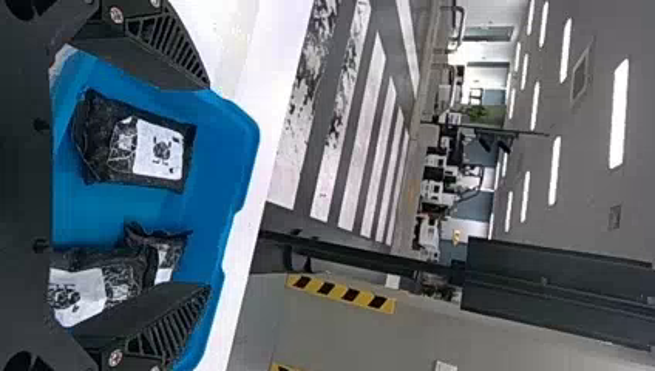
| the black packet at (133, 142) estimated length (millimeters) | 126 |
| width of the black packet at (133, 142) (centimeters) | 7.5 |
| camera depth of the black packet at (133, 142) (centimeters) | 33.1 |
